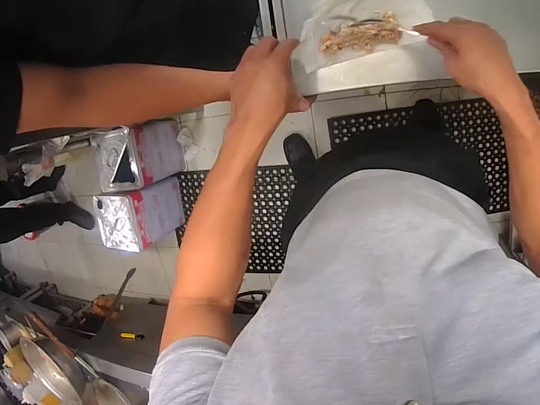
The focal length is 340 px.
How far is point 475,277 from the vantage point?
0.22 m

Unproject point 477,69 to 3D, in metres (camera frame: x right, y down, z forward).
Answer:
(0.217, -0.137, 0.289)

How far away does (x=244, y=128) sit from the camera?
0.38m

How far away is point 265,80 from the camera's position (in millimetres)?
369

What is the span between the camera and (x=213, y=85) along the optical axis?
1.633 ft

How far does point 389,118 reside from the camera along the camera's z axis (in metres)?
1.24

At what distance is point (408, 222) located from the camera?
0.32 m

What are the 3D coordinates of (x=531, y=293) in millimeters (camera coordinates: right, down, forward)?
(179, 73, 181)

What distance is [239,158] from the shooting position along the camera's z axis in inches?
15.17

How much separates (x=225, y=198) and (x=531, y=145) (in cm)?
35.0

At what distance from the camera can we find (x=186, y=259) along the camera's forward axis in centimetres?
38.2

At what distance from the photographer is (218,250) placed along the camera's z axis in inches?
14.96

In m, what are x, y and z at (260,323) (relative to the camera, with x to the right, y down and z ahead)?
(-0.010, 0.098, 0.263)
